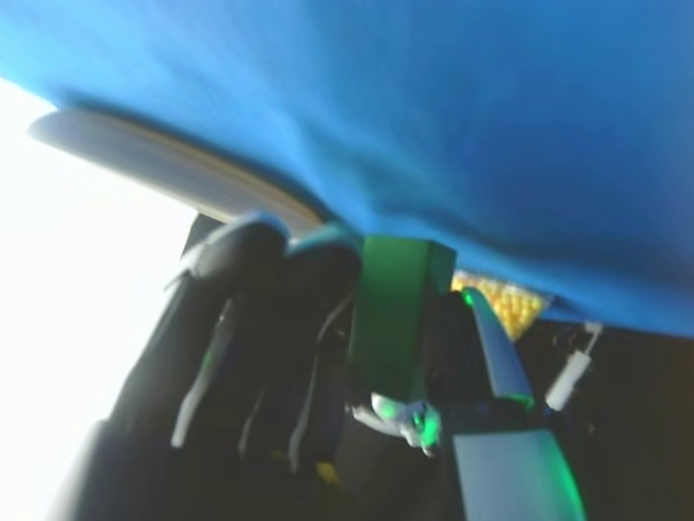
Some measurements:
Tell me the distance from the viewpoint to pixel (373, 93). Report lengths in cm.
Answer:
7.4 centimetres
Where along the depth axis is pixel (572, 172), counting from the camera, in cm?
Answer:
7.1 centimetres
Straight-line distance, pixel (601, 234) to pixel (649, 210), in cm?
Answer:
2.2 centimetres
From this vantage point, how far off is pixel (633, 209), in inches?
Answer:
2.9 inches
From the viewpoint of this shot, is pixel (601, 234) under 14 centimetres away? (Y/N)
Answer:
Y
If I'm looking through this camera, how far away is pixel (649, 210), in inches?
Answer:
2.8 inches
